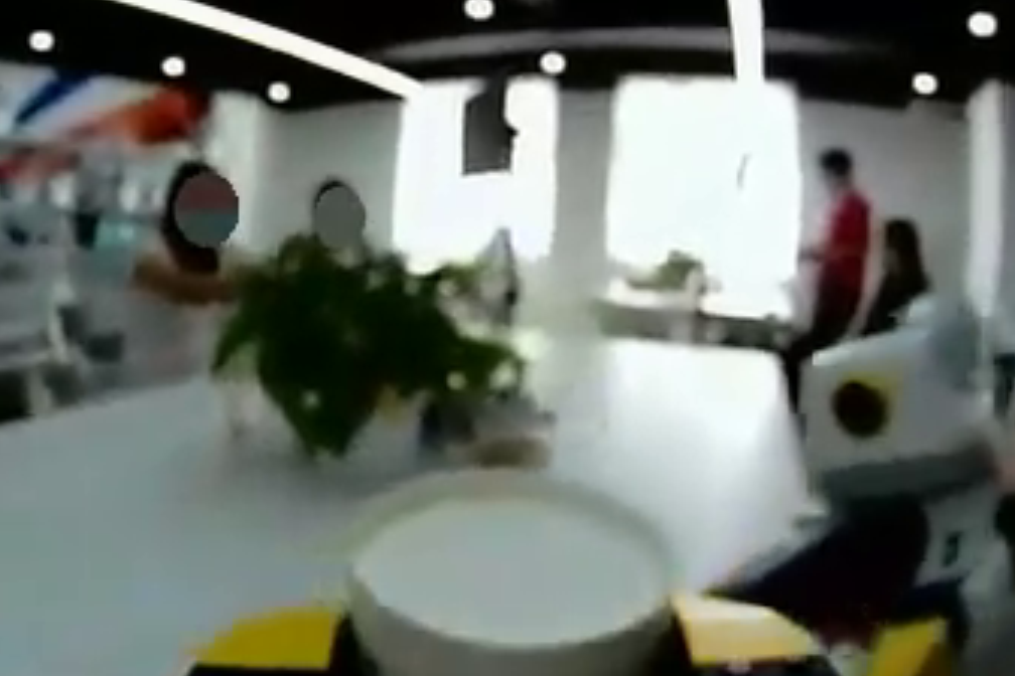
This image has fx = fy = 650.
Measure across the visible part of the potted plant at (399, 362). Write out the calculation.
Real span ~ 40.1 cm
Edge pixels: (225, 328), (521, 387)
Span in pixels = sqrt((521 - 225)**2 + (387 - 328)**2) = 302 px
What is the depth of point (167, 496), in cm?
70.1
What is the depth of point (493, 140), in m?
2.197
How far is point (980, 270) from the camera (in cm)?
388.7
